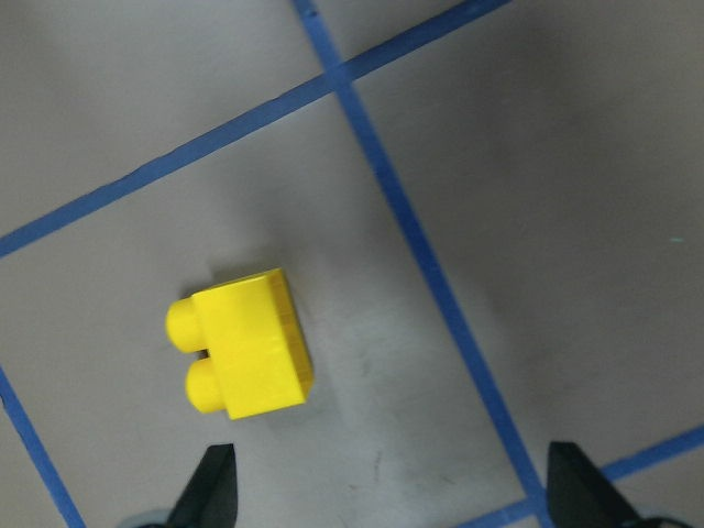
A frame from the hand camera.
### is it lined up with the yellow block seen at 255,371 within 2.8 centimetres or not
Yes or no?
no

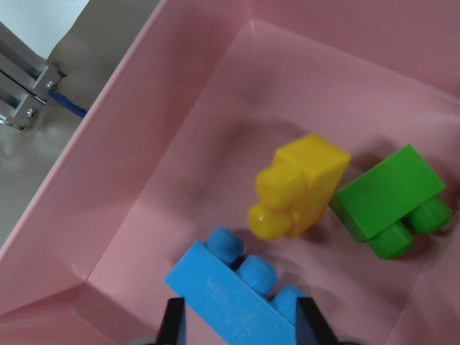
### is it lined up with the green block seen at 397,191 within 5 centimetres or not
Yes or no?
no

